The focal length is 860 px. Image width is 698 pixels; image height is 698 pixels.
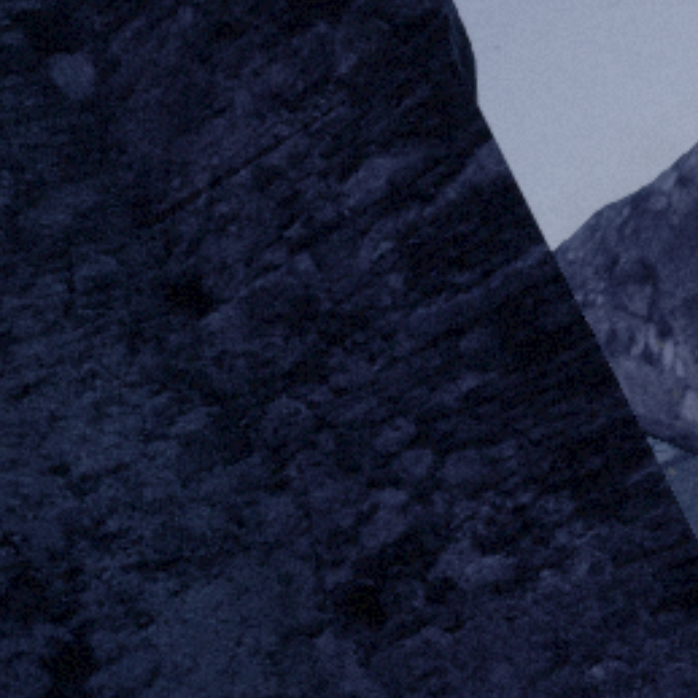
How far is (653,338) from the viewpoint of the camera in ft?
22.1

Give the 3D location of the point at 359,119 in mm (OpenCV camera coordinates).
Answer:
(13, -853, 3730)

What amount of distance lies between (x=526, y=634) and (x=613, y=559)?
420 mm

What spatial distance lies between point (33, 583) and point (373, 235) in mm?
1937

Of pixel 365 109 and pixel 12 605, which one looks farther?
pixel 365 109

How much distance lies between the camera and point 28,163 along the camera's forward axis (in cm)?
389

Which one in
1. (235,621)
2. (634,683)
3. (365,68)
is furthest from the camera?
(365,68)

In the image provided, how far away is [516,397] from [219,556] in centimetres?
133

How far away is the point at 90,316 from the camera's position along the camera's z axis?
3.72 m

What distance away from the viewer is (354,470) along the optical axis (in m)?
3.55

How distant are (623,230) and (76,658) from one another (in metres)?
5.08

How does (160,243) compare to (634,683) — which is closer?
(634,683)

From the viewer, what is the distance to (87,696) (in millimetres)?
3102

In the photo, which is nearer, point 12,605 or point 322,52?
point 12,605

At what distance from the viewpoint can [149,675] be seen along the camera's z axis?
10.5 ft

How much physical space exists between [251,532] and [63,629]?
2.91 feet

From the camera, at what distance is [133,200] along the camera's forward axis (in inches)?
157

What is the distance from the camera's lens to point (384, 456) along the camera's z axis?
353 cm

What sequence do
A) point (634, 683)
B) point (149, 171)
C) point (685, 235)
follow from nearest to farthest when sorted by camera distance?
point (634, 683) < point (149, 171) < point (685, 235)

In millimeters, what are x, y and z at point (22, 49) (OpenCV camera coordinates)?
(-1476, -1294, 4094)

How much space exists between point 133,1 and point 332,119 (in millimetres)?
1097

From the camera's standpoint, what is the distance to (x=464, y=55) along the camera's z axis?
402 cm

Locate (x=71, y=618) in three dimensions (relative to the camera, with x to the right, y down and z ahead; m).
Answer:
(-1.11, 1.06, 3.20)
